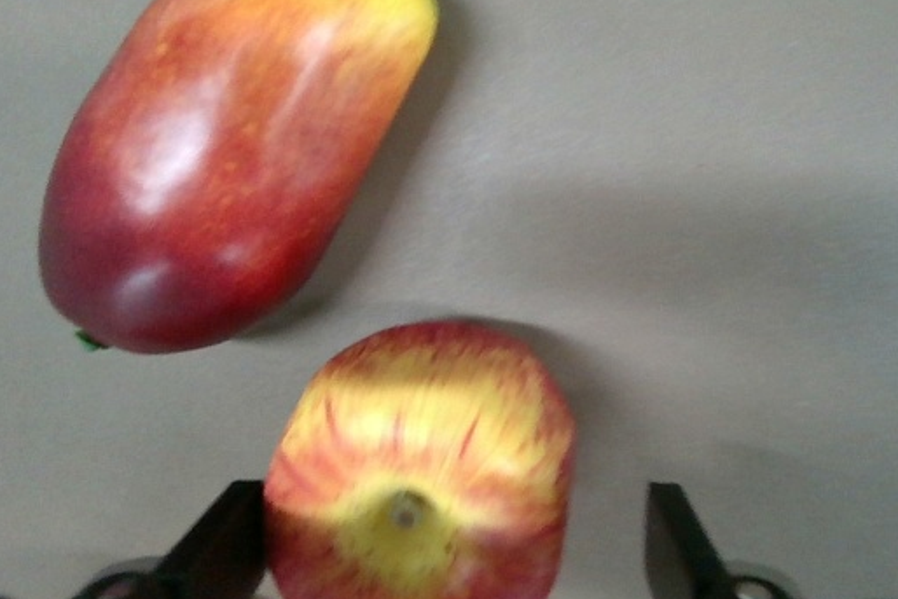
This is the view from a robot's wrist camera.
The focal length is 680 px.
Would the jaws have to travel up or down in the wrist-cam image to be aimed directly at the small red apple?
up
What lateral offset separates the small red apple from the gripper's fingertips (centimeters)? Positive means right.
-0.5
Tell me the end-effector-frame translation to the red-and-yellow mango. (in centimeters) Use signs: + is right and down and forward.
[-4.8, -9.1, -1.2]
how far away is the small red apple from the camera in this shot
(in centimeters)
13.2
